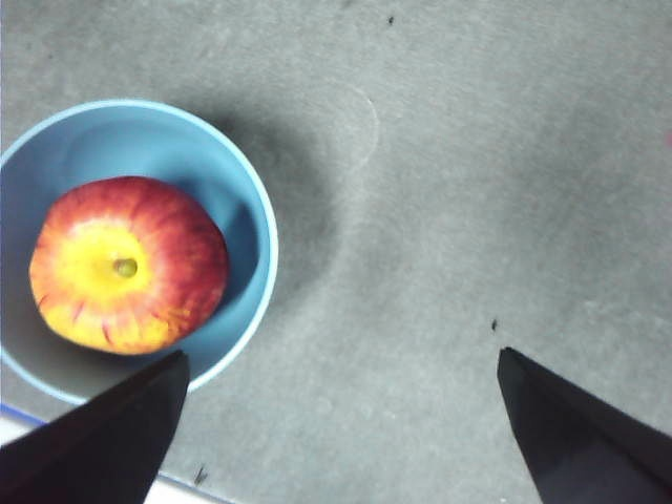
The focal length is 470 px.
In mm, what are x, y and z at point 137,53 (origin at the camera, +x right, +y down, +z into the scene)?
(-108, -103, 248)

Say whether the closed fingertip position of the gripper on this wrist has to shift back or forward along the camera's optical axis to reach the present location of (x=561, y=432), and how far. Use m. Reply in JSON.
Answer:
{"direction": "back", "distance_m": 0.030}

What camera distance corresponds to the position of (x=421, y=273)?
24.1cm

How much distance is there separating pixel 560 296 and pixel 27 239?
249mm

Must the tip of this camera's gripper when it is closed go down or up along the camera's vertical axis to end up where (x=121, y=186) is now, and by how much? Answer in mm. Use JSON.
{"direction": "up", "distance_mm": 54}

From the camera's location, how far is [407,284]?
240 mm

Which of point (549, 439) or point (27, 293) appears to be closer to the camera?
point (549, 439)

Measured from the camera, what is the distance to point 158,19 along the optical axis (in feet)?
0.816

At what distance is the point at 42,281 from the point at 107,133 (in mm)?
70

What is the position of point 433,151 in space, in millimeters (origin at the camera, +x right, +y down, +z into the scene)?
(46, -51, 245)

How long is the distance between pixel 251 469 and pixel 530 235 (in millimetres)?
182

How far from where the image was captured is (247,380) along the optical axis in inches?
9.33

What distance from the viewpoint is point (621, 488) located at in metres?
0.077

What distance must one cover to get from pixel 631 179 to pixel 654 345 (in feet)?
0.280

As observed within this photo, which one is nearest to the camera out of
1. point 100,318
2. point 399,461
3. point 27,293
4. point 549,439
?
point 549,439

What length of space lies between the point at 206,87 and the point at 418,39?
0.113 m

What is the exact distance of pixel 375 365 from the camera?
0.238 m

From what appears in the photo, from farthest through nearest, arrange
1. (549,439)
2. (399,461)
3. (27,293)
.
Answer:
(399,461)
(27,293)
(549,439)

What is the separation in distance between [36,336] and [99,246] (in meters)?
0.056

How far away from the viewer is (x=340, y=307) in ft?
0.786

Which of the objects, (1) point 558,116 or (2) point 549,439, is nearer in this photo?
(2) point 549,439

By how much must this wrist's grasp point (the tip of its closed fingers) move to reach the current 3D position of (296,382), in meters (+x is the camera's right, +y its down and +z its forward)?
(-0.025, 0.037, 0.114)

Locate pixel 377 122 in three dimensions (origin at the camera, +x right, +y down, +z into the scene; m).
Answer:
(0.017, -0.067, 0.246)

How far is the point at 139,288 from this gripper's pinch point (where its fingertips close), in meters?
0.093

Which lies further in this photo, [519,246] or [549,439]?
[519,246]

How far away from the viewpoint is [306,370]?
0.237 m

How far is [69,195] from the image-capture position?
0.177 m
